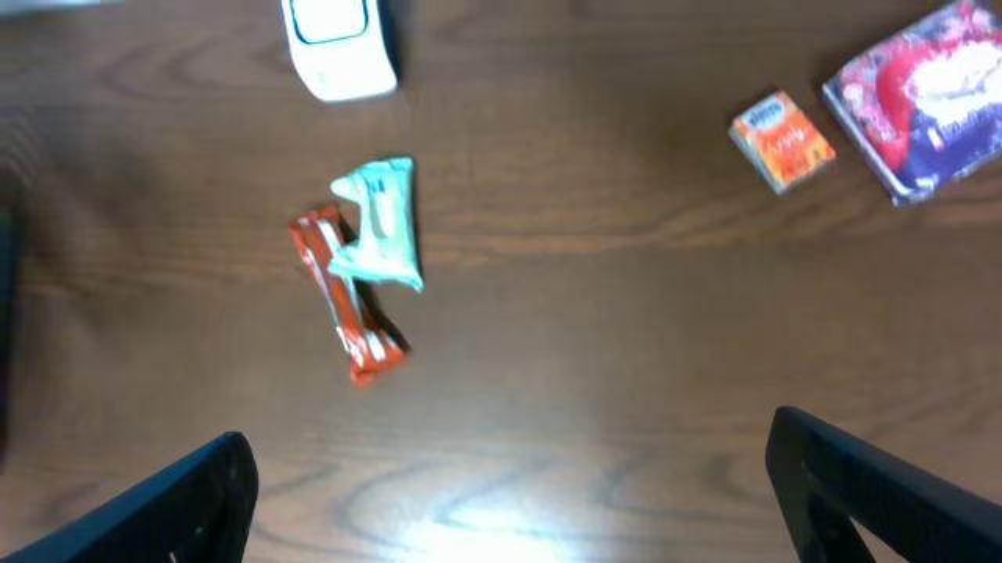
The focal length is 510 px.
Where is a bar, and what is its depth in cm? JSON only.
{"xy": [348, 305], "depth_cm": 45.2}
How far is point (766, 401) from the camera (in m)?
0.429
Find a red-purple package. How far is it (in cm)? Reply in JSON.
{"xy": [932, 94], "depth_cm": 39.3}
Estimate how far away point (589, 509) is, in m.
0.434
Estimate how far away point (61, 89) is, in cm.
57.3
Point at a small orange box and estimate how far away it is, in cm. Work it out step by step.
Position in the image: (783, 143)
Edges: (752, 107), (810, 177)
Apparent span = √((810 − 752)² + (177 − 107)²) = 91 px
Actual span ≈ 7.8 cm
Distance from the camera = focal length × actual span ÷ apparent span = 510 × 7.8 ÷ 91 = 43.7 cm
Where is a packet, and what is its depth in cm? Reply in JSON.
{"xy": [379, 227], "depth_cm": 45.7}
